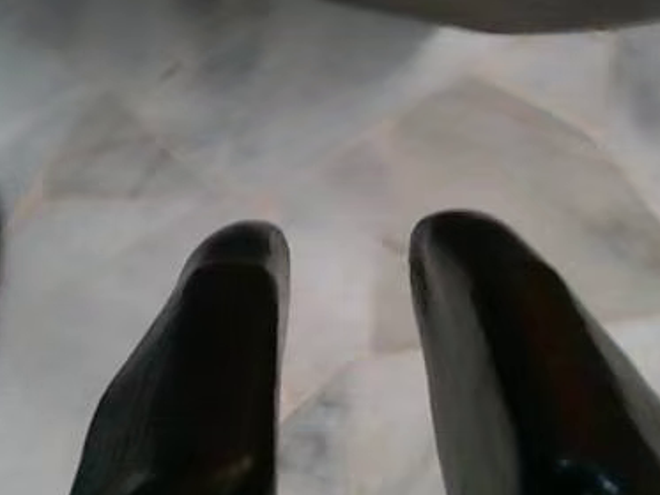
Which is closer to the camera if you compare point x=331, y=230 and point x=30, y=248?
=> point x=30, y=248
Camera-to-point x=588, y=106 range, in centimeters?
=> 75.5 centimeters
Let me check the distance from point x=149, y=66 to point x=588, y=106. Use centimeters.
=> 44.6 centimeters
Point x=468, y=80 or point x=149, y=66, which one's closer?
=> point x=149, y=66
depth from camera for point x=432, y=167
Use centimeters.
=> 70.0 centimeters
